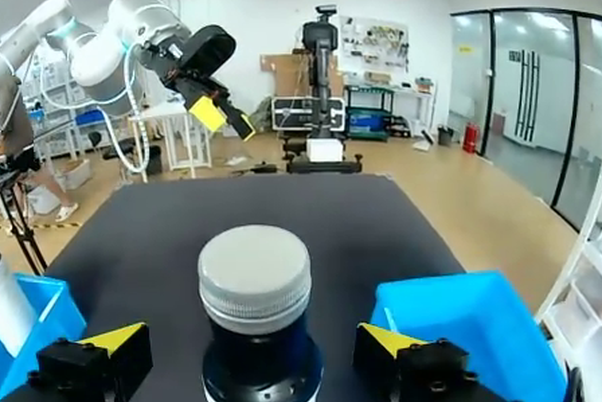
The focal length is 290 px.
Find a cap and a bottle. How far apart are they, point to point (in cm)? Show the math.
Cap: pixel (255, 265), depth: about 9.4 cm
Bottle: pixel (261, 359), depth: about 10.3 cm
Gap across the image: about 3.9 cm
Depth gap = 10.3 - 9.4 = 0.9 cm
Straight-line distance = sqrt(gap across the image^2 + depth gap^2) = sqrt(3.9^2 + 0.9^2) = 4.0 cm
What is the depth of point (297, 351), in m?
0.11
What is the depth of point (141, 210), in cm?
54.3
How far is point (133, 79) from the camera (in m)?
0.40
